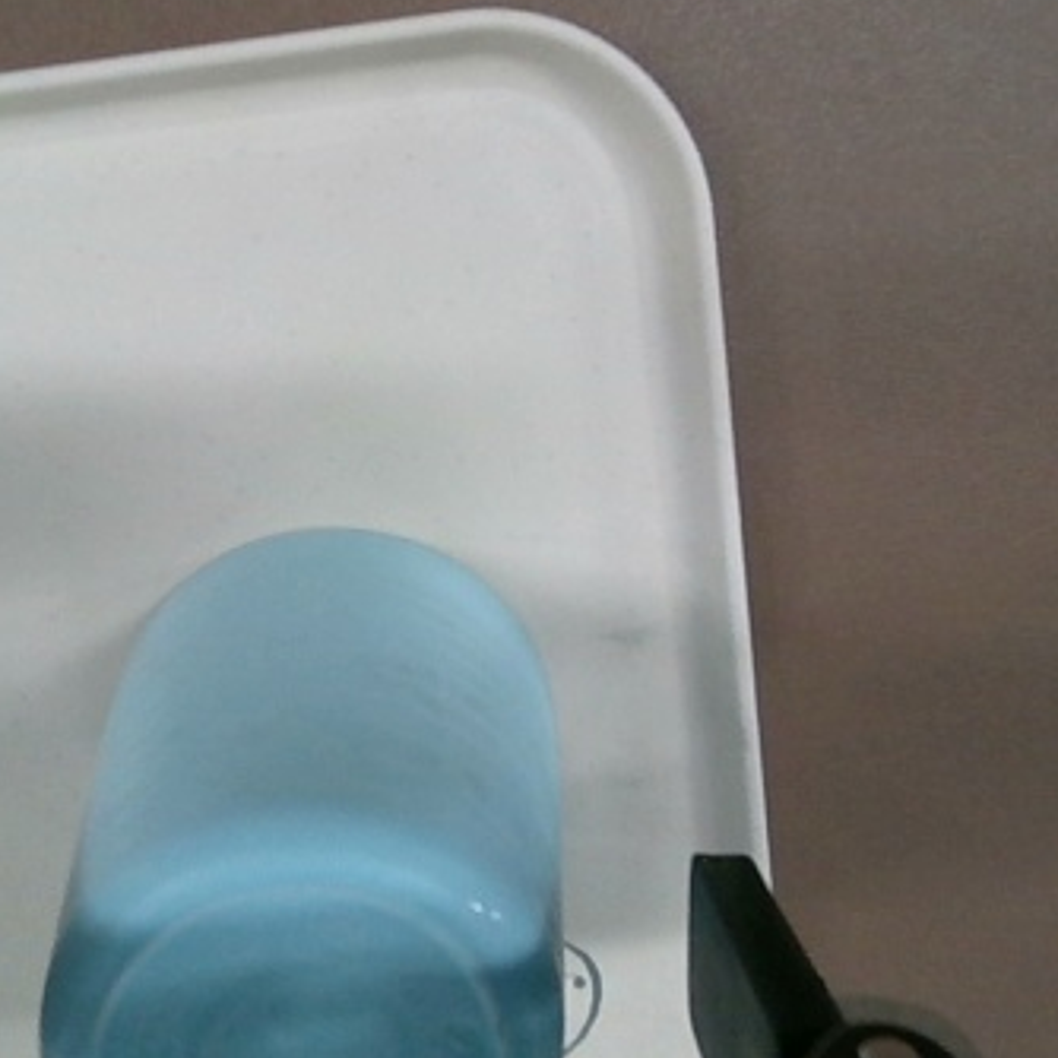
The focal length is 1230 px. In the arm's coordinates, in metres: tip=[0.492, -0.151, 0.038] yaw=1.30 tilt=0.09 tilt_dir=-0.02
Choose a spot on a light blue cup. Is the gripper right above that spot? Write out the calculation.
Light blue cup: pixel (302, 866)
Where the gripper would land: (332, 883)
Error right in the picture ≈ 0.000 m
Error up in the picture ≈ 0.026 m
Picture right, in the arm's axes = (cos(yaw), sin(yaw)) = (cos(1.30), sin(1.30)) = (0.267, 0.964)
Picture up, in the arm's axes = (-sin(yaw), cos(yaw)) = (-0.964, 0.267)
Move = error right × picture right + error up × picture up = 0.000 × (0.267, 0.964) + 0.026 × (-0.964, 0.267) = (-0.025, 0.007) m
Goal = tip + move = (0.492, -0.151) + (-0.025, 0.007) = (0.467, -0.144) m
Distance to move = √((-0.025)² + 0.007²) = 0.026 m
Lined up (within 0.02 m)? 0.026 ≥ 0.02, so no
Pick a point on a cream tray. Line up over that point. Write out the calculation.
Cream tray: pixel (20, 280)
Where the gripper would land: (332, 883)
Error right in the picture ≈ -0.048 m
Error up in the picture ≈ 0.079 m
Picture right, in the arm's axes = (cos(yaw), sin(yaw)) = (cos(1.30), sin(1.30)) = (0.267, 0.964)
Picture up, in the arm's axes = (-sin(yaw), cos(yaw)) = (-0.964, 0.267)
Move = error right × picture right + error up × picture up = -0.048 × (0.267, 0.964) + 0.079 × (-0.964, 0.267) = (-0.089, -0.025) m
Goal = tip + move = (0.492, -0.151) + (-0.089, -0.025) = (0.403, -0.176) m
Distance to move = √((-0.089)² + (-0.025)²) = 0.092 m
Lined up already (within 0.02 m)? 0.092 ≥ 0.02, so no
